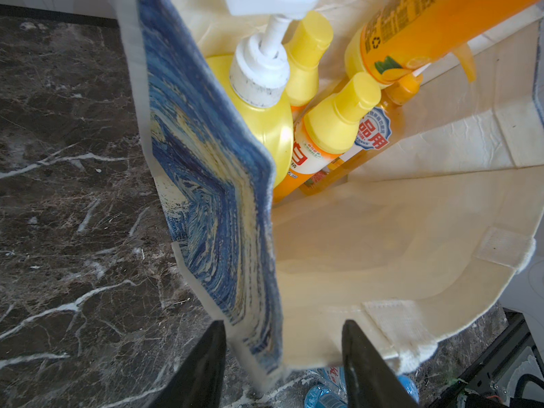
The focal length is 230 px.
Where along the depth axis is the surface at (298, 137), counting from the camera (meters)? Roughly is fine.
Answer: 0.22
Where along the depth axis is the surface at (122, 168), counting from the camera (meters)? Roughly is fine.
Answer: 0.32
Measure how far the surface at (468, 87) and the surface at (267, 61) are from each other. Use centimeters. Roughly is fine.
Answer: 23
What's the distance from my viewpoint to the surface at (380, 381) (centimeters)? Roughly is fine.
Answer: 6
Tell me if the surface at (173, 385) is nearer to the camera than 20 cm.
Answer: Yes
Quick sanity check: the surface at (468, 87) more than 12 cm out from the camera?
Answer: Yes
